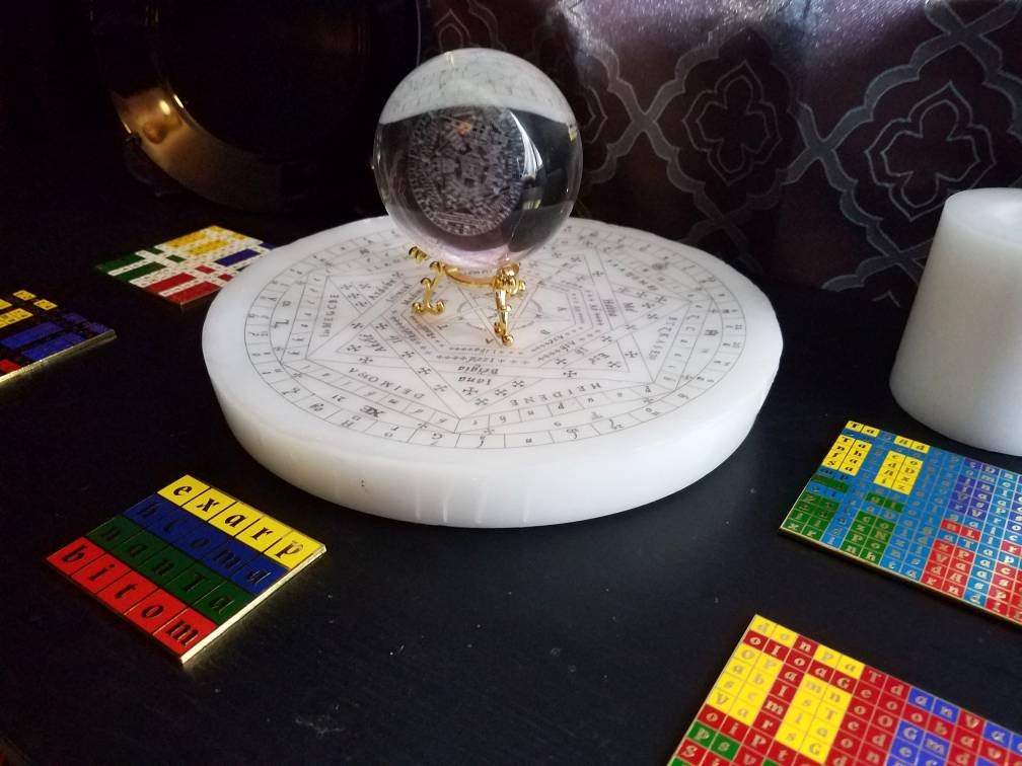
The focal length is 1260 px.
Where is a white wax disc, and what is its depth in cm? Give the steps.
Location: (477, 401)
Opposite edges: (211, 377), (775, 373)
Size in the image = √((775 - 211)² + (377 - 373)²) = 564 px
Physical size ≈ 22.1 cm
Depth = focal length · physical size / size in the image = 1260 · 22.1 / 564 = 49.4 cm
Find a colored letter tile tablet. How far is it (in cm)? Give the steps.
Location: (186, 561)
Opposite edges: (55, 567), (325, 551)
Size in the image = √((325 - 55)² + (567 - 551)²) = 270 px
Physical size ≈ 9.4 cm
Depth = focal length · physical size / size in the image = 1260 · 9.4 / 270 = 43.9 cm
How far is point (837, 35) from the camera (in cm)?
56.5
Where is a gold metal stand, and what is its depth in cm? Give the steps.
Location: (494, 283)
Opposite edges: (408, 253), (507, 300)
Size in the image = √((507 - 408)² + (300 - 253)²) = 110 px
Physical size ≈ 4.6 cm
Depth = focal length · physical size / size in the image = 1260 · 4.6 / 110 = 52.7 cm
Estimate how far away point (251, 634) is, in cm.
41.9
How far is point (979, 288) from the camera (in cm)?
47.9
